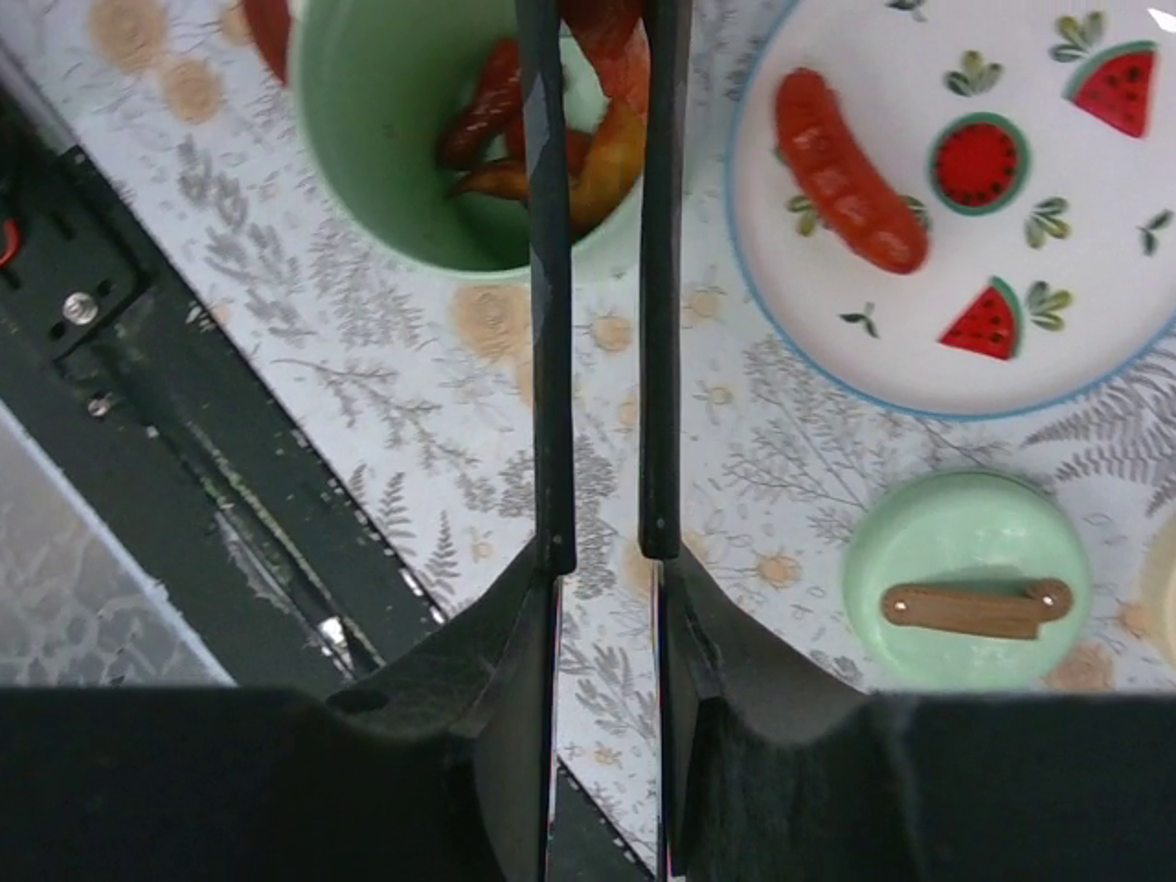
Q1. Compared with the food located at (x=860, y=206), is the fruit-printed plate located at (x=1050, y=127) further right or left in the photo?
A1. right

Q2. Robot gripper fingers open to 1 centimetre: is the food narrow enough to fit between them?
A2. no

